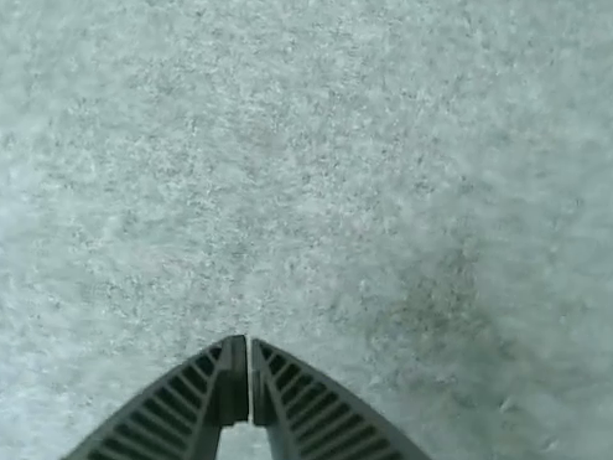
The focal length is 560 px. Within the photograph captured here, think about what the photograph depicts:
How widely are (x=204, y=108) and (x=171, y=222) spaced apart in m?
0.067

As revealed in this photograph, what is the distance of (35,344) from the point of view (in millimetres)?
279

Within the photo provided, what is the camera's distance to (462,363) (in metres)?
0.315

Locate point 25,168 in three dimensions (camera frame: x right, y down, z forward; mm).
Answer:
(-148, -33, 290)

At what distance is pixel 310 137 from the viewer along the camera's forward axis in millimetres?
321

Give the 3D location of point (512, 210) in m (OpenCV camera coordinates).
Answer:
(0.118, -0.011, 0.334)

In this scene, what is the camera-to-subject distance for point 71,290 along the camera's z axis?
286mm

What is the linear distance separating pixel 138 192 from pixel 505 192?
0.208 m

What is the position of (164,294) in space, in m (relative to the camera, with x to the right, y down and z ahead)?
(-0.075, 0.034, 0.293)

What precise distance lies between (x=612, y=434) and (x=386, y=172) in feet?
0.632

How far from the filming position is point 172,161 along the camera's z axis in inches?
12.00

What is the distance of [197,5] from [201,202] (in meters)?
0.114

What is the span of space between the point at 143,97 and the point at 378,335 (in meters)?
0.184

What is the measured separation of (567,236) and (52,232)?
287mm

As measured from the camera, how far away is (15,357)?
0.907ft

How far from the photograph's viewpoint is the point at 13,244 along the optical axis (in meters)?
0.283

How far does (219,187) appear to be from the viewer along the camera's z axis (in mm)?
307

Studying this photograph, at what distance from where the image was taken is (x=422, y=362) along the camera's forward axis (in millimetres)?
312
